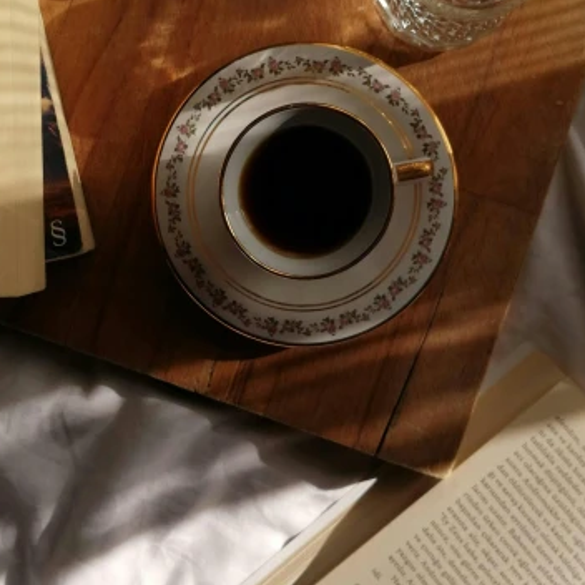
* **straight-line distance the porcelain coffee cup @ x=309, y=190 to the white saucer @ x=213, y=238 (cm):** 4.9
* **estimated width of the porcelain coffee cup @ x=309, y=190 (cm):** 7.8
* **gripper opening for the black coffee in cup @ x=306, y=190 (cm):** 6.0
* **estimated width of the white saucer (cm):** 13.8
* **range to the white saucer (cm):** 73.2
